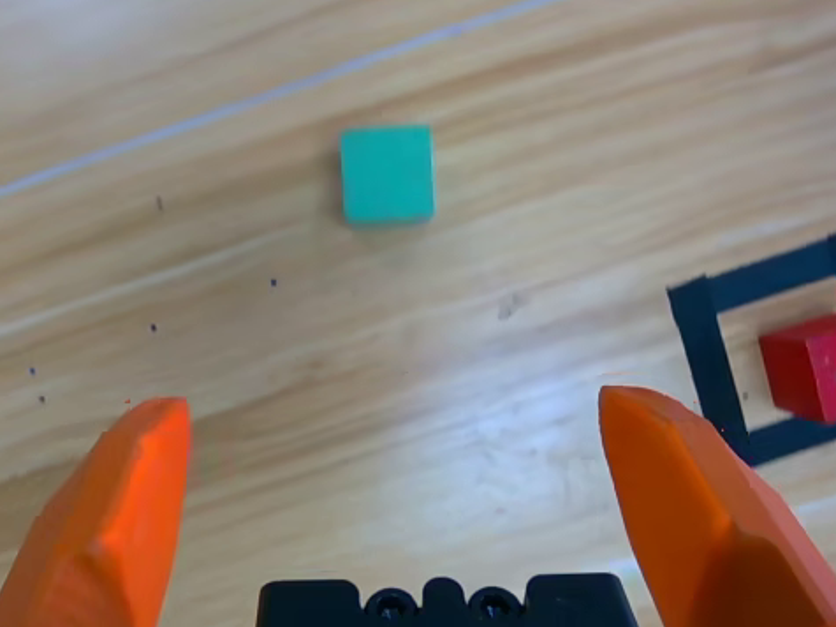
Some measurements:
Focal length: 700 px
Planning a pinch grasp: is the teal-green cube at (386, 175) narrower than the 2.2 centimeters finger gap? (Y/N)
N

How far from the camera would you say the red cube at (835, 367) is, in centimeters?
31.0 centimeters

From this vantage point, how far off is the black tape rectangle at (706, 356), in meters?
0.351 meters

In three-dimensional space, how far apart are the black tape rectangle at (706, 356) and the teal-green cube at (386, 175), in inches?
7.4 inches

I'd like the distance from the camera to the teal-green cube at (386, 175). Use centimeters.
30.7 centimeters

